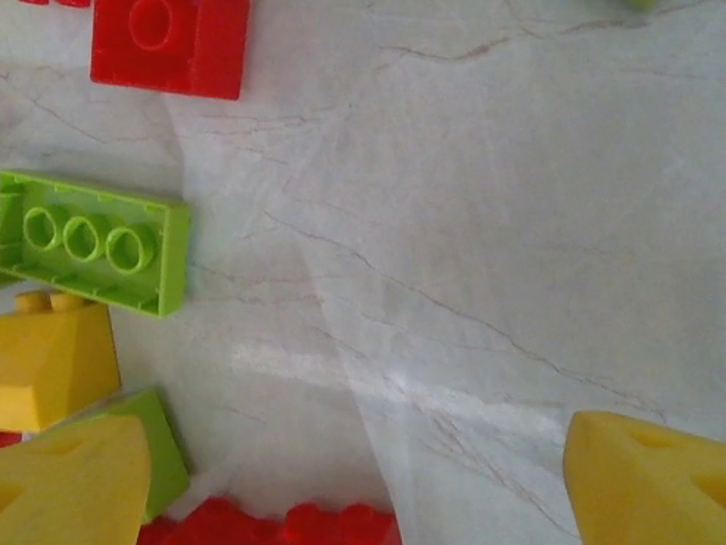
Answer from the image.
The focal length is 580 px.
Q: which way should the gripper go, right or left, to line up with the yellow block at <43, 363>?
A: left
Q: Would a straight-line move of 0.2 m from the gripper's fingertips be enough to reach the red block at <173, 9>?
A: yes
